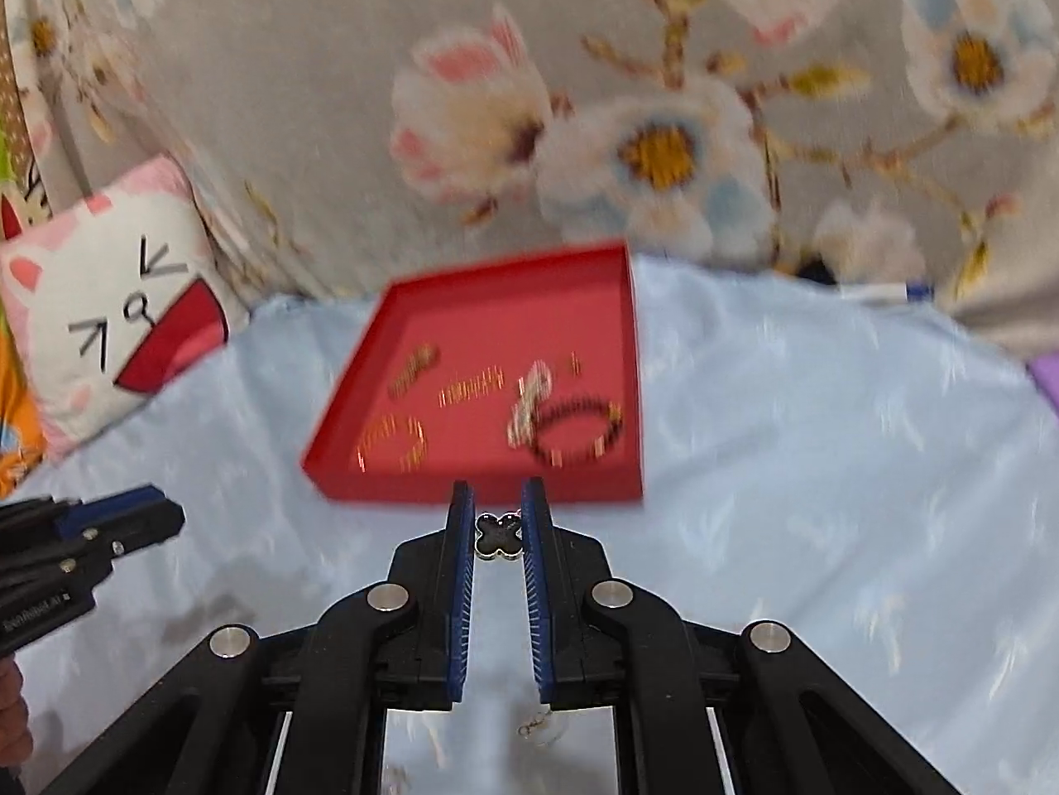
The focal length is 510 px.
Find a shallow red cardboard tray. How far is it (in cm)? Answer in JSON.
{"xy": [557, 305], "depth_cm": 48.5}
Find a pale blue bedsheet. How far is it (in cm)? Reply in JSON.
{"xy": [864, 478], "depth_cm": 28.0}
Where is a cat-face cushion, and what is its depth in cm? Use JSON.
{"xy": [115, 295], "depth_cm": 53.1}
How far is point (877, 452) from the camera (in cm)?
28.9
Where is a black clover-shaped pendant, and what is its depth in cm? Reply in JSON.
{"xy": [496, 533], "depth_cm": 11.8}
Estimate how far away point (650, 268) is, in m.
0.48
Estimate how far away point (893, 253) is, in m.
0.37
